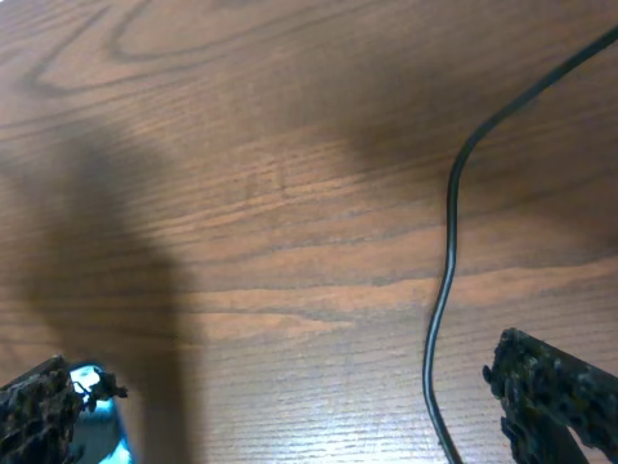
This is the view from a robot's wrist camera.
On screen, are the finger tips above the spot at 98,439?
yes
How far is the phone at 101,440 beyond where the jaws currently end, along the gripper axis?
71 mm
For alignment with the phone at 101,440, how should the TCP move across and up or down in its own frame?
left: 83 mm and down: 109 mm
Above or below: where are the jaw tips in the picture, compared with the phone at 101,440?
above
